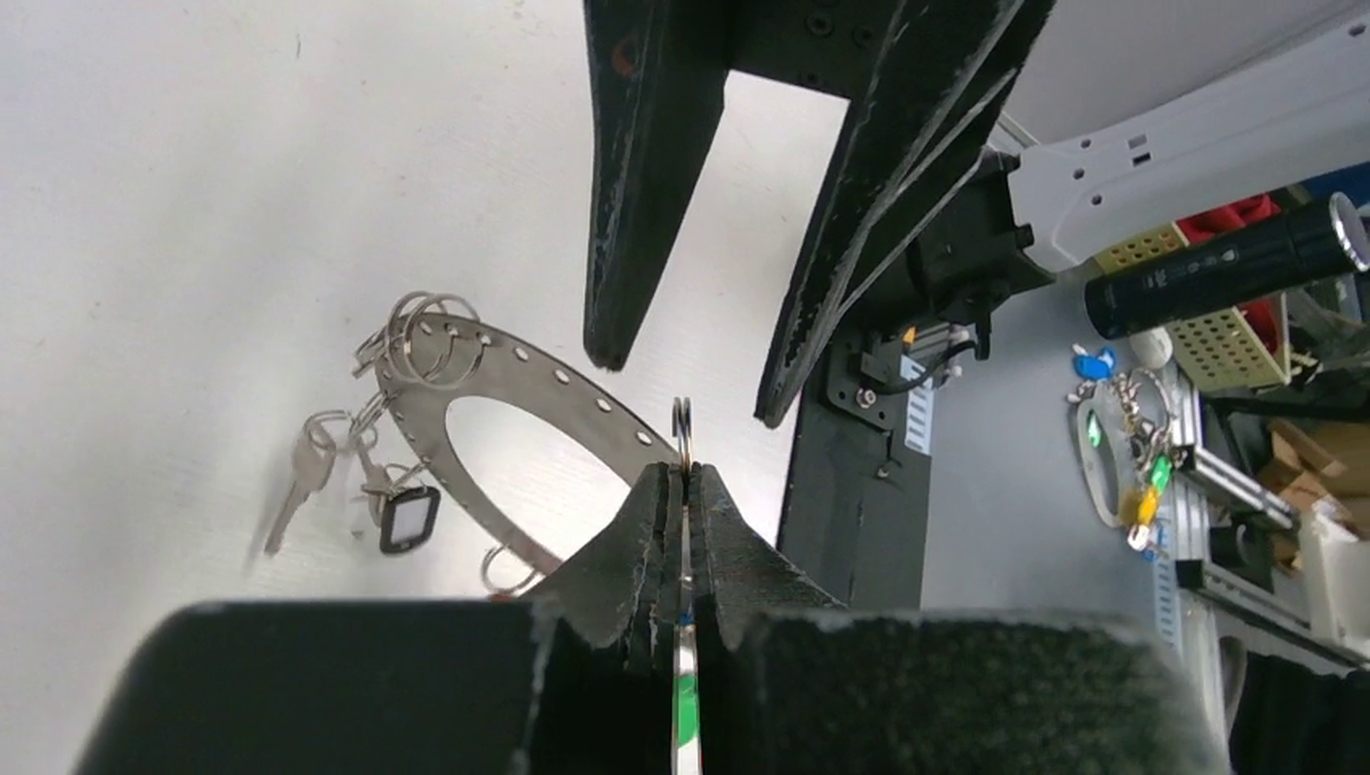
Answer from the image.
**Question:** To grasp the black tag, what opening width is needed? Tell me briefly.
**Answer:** Just about 0.9 inches.

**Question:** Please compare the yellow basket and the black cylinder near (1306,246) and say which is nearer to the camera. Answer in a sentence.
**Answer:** The closer one is the black cylinder.

